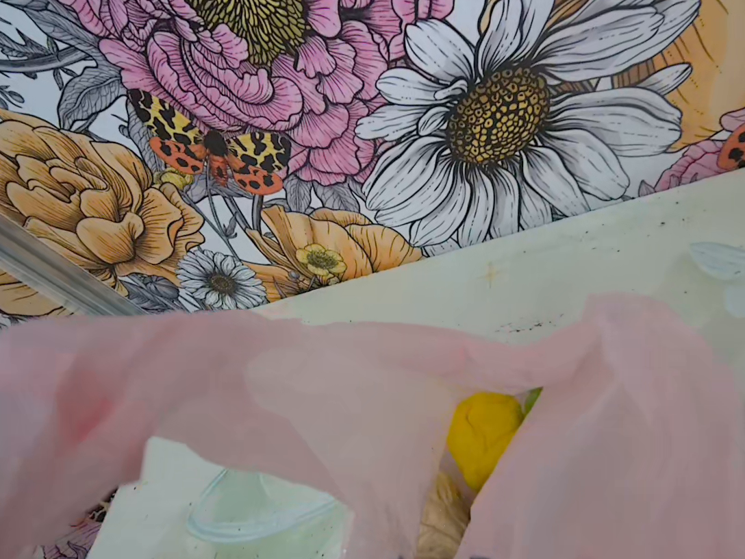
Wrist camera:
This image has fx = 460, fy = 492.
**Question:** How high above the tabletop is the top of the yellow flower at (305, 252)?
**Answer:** Measured up from the tabletop, the highest point of the yellow flower at (305, 252) is at 101 mm.

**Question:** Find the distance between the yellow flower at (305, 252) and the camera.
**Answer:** The yellow flower at (305, 252) lies at roughly 596 mm from the camera.

